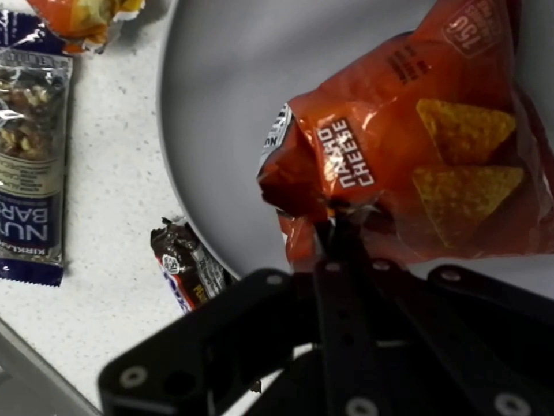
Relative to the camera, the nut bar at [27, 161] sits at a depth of 8.1 inches.
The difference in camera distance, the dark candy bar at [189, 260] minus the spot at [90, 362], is -3.9 inches.
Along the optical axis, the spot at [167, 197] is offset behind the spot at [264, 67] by 1.8 inches.
